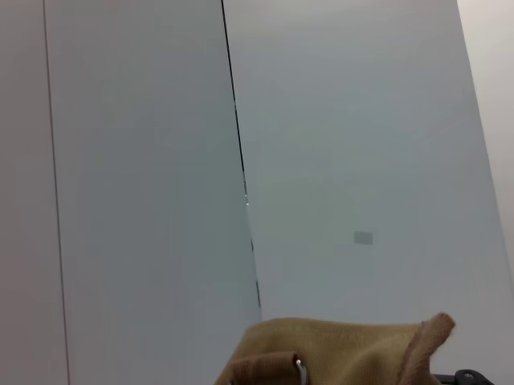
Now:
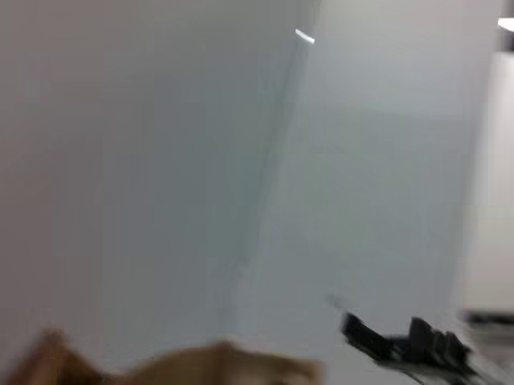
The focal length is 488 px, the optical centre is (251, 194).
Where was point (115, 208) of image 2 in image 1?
[59, 210]
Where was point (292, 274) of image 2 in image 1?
[301, 223]
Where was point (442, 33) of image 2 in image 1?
out of view
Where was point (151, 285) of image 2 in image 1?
[141, 285]
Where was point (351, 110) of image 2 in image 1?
[303, 25]
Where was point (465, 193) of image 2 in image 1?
[457, 70]
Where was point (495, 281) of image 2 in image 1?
out of view
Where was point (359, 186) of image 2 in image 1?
[340, 104]
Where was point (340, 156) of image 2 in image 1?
[309, 80]
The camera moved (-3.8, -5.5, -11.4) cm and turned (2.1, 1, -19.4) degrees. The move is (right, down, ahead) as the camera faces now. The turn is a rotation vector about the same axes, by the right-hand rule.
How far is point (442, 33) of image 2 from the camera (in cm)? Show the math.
Match in image 1: out of view, so can't triangulate
Depth by eye ~ 103.6 cm
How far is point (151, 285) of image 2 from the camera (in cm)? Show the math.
Match in image 1: (141, 285)
Lens distortion: small
With the camera's turn undone = (141, 285) rotated by (-2.1, -1, 19.4) degrees = (104, 260)
Parallax in x = 104 - 151 = -47 px
Pixels from centre = 104 - 251 = -147 px
Depth = (focal length * move right - pixels from centre * move ahead) / parallax = (488 * (-3.8) - (-147) * (-11.4)) / (-47) = (-1854.4 - 1675.8) / (-47) = -3530.2 / (-47) = 75.1 cm
